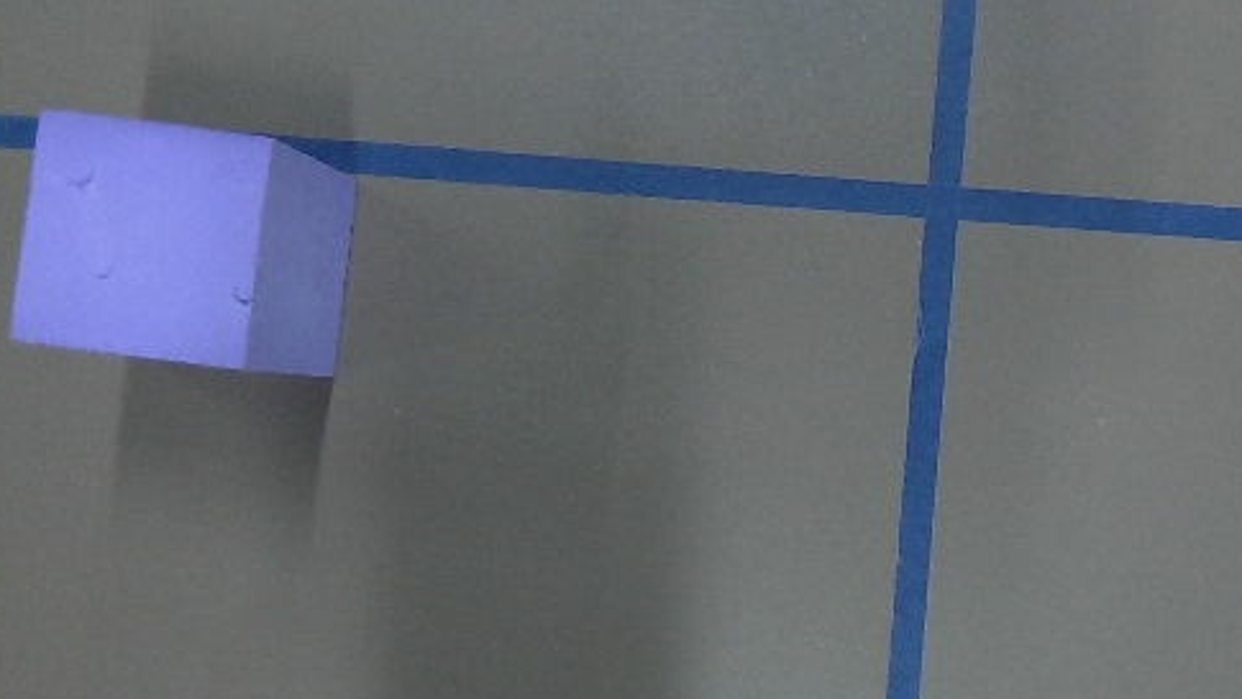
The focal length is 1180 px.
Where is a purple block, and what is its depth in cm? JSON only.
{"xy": [177, 244], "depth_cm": 30.2}
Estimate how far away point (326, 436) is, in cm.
36.2
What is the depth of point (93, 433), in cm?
36.2
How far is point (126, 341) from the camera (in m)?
0.30
